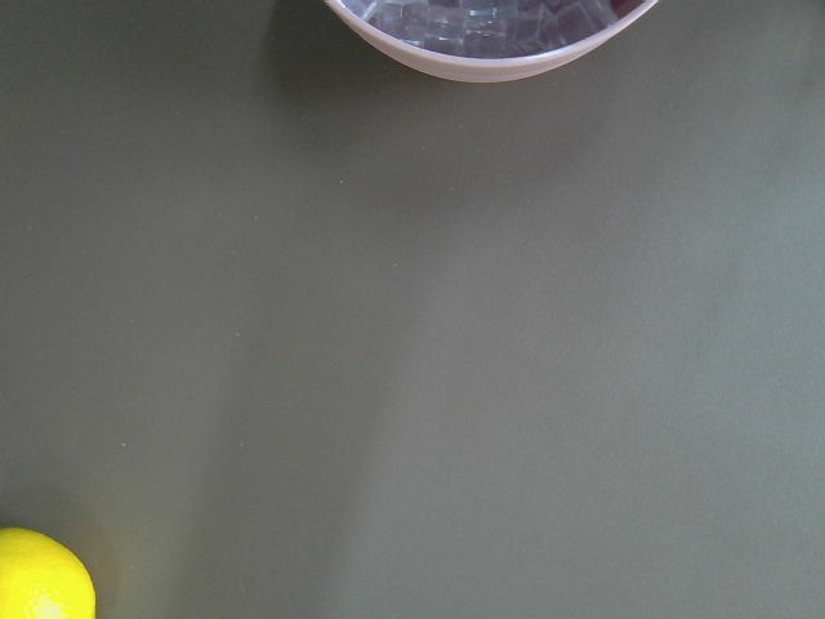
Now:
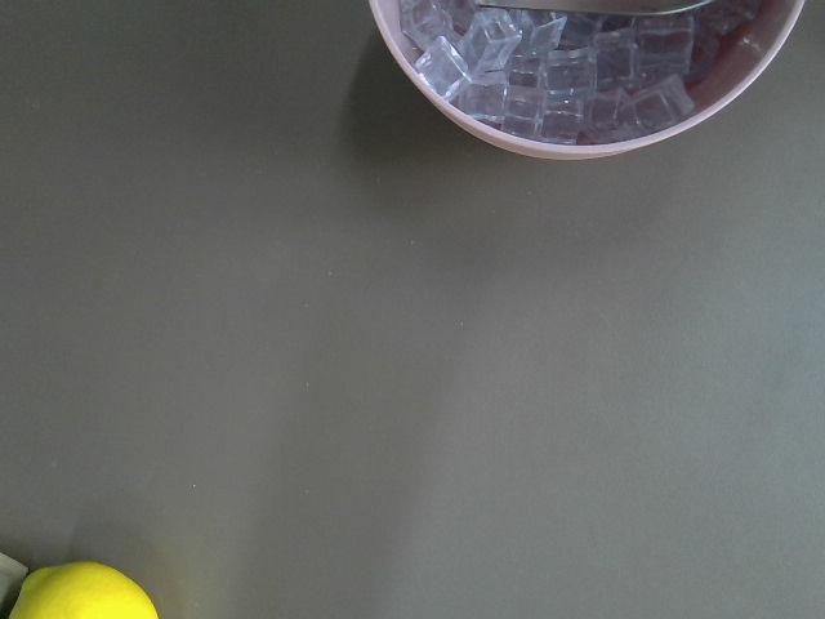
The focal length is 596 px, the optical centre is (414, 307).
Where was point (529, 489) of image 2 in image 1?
[469, 430]
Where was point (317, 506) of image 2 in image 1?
[254, 458]
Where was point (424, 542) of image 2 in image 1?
[365, 489]
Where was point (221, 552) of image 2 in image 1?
[155, 511]
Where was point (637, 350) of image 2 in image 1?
[574, 283]
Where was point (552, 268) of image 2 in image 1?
[486, 204]
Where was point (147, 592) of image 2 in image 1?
[78, 556]
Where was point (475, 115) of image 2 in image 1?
[394, 35]
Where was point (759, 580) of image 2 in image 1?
[700, 509]
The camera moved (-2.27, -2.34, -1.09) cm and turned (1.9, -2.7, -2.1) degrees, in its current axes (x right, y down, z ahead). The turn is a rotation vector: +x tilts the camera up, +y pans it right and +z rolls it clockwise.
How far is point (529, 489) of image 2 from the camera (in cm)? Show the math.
In image 1: (469, 430)
Lens distortion: small
Without the rotation = (469, 430) rotated by (-1.9, 2.7, 2.1) degrees = (493, 454)
Parallax in x = 493 - 529 = -36 px
Pixels from centre = 493 - 414 = 79 px
Depth = (focal length · move right - pixels from centre · move ahead) / parallax = (596 · (-2.27) - 79 · (-1.09)) / (-36) = (-1352.92 - (-86.11)) / (-36) = -1266.81 / (-36) = 35.2 cm
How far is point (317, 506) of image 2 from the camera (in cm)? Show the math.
In image 1: (254, 458)
Lens distortion: small
Without the rotation = (254, 458) rotated by (-1.9, 2.7, 2.1) degrees = (277, 472)
Parallax in x = 277 - 317 = -40 px
Pixels from centre = 277 - 414 = -137 px
Depth = (focal length · move right - pixels from centre · move ahead) / parallax = (596 · (-2.27) - (-137) · (-1.09)) / (-40) = (-1352.92 - 149.33) / (-40) = -1502.25 / (-40) = 37.6 cm
